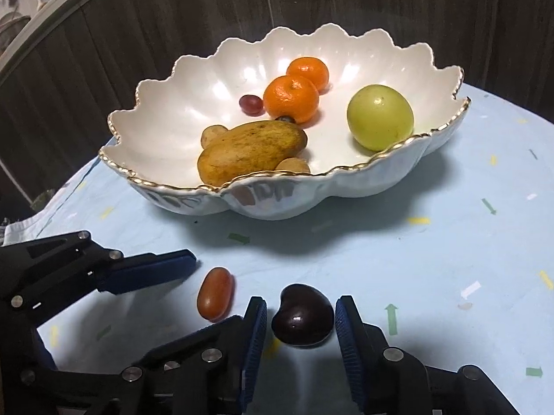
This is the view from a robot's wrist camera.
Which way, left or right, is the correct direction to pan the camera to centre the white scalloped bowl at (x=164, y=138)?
Left.
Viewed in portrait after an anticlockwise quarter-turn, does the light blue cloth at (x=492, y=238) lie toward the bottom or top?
Top.
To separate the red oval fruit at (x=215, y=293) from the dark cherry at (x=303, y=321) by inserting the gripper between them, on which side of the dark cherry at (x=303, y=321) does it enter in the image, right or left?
Left.
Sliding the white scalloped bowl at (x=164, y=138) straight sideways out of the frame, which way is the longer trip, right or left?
Right.
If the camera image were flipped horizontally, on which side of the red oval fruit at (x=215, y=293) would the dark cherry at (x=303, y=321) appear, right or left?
Left.
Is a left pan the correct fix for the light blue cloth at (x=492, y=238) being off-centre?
No.
